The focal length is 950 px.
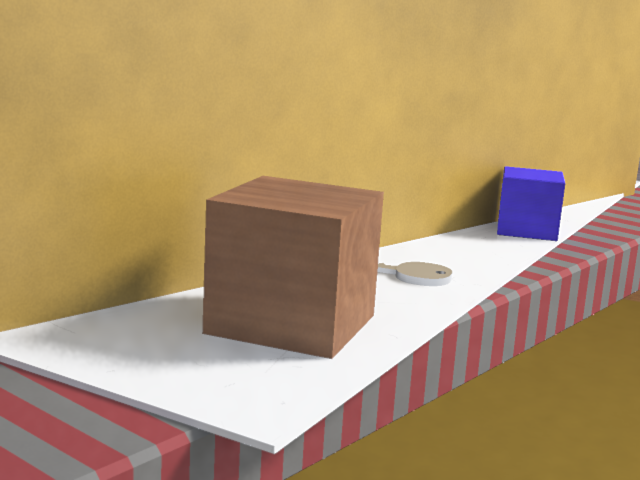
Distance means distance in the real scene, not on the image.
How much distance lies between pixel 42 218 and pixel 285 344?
0.263 feet

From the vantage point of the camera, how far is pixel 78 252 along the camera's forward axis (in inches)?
11.42

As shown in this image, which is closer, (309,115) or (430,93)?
(309,115)

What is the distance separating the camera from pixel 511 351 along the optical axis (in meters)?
0.356

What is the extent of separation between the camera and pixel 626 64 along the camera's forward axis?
497mm

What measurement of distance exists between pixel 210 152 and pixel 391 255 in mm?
97

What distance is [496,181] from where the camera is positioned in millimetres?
439

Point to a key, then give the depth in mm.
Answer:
[419, 273], 349 mm

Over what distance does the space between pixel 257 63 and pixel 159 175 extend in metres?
0.053

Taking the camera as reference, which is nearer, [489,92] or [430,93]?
[430,93]

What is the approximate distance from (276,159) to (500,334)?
0.103m

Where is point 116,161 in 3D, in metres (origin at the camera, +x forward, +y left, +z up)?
(0.292, 0.062, 0.024)

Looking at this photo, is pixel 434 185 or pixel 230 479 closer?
pixel 230 479

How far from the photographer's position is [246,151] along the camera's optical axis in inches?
12.91

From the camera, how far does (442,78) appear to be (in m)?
0.394

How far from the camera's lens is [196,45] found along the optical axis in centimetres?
30.3

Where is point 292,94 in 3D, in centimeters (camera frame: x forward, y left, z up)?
(33.7, 1.0, 5.2)

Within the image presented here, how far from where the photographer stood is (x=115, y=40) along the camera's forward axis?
0.925 feet
